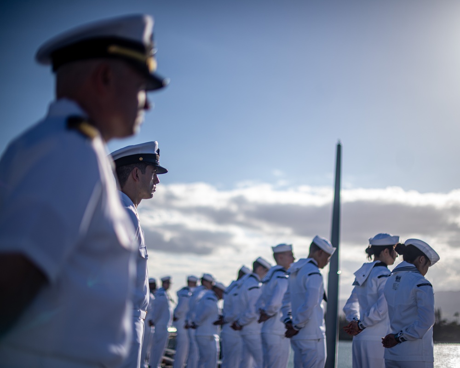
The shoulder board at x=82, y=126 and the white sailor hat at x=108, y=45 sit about 23 cm from each other.
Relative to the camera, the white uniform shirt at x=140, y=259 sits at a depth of 292 cm.
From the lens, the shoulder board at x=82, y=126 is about 163 cm away.
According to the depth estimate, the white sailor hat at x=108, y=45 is 172 cm from the camera.
